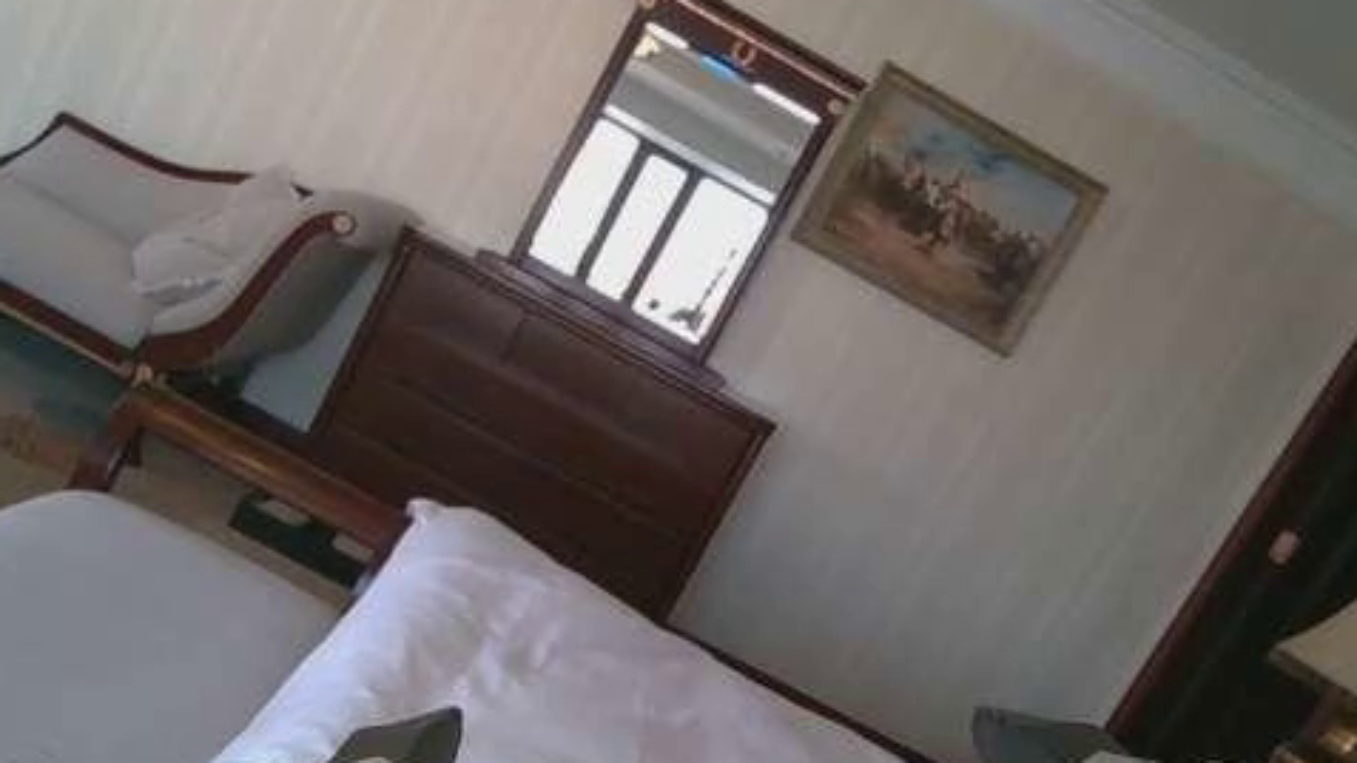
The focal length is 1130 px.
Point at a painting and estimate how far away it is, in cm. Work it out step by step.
Position in the image: (934, 203)
Edges: (838, 148), (1056, 272)
Size in pixels = √((1056 − 838)² + (272 − 148)²) = 251 px
Actual size ≈ 78.7 cm
Distance = focal length × actual size ÷ size in pixels = 1130 × 78.7 ÷ 251 = 354.3 cm
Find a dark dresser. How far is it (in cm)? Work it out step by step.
Position in the image: (479, 394)
Edges: (356, 336), (717, 517)
Size in pixels = √((717 − 356)² + (517 − 336)²) = 404 px
Actual size ≈ 111.8 cm
Distance = focal length × actual size ÷ size in pixels = 1130 × 111.8 ÷ 404 = 312.7 cm
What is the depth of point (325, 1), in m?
3.366
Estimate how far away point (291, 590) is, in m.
1.608
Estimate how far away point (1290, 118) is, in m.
3.420
